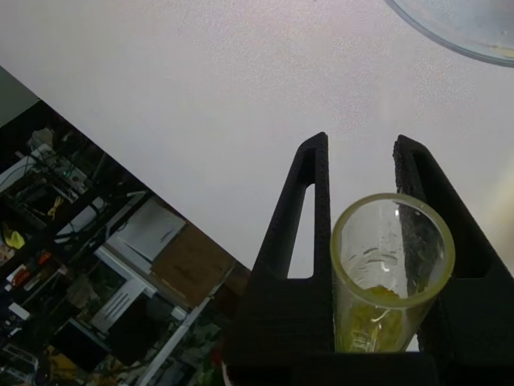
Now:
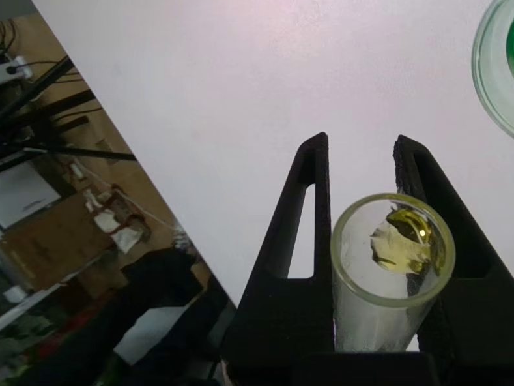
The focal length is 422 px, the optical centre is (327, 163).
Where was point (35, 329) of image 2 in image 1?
[208, 336]
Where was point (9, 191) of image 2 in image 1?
[145, 228]
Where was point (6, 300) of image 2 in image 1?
[176, 319]
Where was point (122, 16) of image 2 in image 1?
[66, 56]
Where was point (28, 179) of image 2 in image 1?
[158, 214]
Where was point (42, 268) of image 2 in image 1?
[189, 288]
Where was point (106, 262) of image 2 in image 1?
[241, 269]
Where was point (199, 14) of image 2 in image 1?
[112, 25]
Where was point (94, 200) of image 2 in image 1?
hidden
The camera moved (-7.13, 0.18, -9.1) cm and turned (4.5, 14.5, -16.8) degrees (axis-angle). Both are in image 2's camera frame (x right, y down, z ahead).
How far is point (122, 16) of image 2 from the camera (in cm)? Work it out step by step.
In image 1: (66, 56)
Lens distortion: small
Without the rotation = (66, 56) rotated by (-4.5, -14.5, 16.8) degrees = (-51, -28)
Disparity in x = -51 - 122 = -173 px
Pixels from centre = -51 - 327 = -378 px
Depth = (focal length × move right - pixels from centre × move ahead) / disparity = (422 × (-7.13) - (-378) × (-9.1)) / (-173) = (-3008.86 - 3439.8) / (-173) = -6448.66 / (-173) = 37.3 cm
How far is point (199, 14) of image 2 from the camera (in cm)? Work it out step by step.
In image 1: (112, 25)
Lens distortion: small
Without the rotation = (112, 25) rotated by (-4.5, -14.5, 16.8) degrees = (21, -39)
Disparity in x = 21 - 199 = -178 px
Pixels from centre = 21 - 327 = -306 px
Depth = (focal length × move right - pixels from centre × move ahead) / disparity = (422 × (-7.13) - (-306) × (-9.1)) / (-178) = (-3008.86 - 2784.6) / (-178) = -5793.46 / (-178) = 32.5 cm
